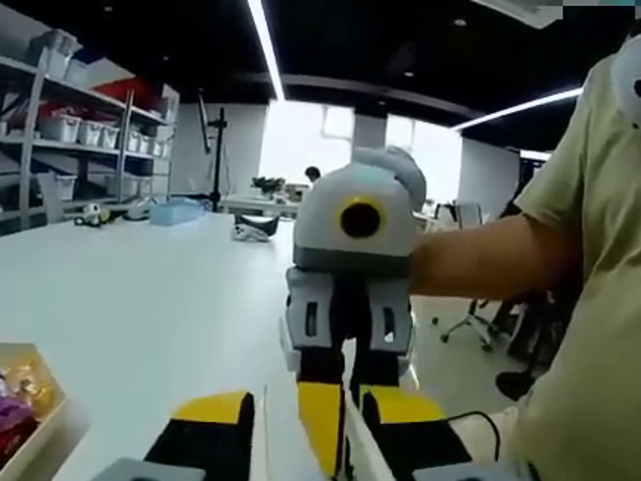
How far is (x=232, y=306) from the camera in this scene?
1.598 feet

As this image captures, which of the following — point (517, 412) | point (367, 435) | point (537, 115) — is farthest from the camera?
point (537, 115)

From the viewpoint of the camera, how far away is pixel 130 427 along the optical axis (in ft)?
0.62

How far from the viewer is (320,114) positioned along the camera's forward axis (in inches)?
209.41

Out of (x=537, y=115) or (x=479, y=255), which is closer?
(x=479, y=255)

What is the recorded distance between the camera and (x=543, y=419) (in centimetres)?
19.9

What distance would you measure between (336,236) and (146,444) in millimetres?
216

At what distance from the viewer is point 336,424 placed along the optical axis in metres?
0.12

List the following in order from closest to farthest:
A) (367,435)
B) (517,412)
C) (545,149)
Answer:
(367,435) → (517,412) → (545,149)

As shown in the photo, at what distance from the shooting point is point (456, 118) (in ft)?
16.46

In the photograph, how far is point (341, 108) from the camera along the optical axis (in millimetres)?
5346

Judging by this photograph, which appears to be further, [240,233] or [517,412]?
[240,233]

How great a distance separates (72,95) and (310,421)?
128.56 inches

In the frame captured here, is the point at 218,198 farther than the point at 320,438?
Yes

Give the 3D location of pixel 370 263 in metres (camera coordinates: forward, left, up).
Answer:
(0.190, -0.031, -0.014)

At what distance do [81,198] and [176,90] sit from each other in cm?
271.4

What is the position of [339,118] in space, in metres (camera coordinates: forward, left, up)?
(5.340, -0.362, 2.204)

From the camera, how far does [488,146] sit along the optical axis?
5415 mm

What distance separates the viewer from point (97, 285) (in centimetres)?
46.7

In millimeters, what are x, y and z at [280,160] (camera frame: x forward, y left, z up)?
(5369, 695, 1429)

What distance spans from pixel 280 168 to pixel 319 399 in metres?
5.45

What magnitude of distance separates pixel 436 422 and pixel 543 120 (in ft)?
18.56

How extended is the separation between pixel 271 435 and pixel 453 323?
2.57 metres
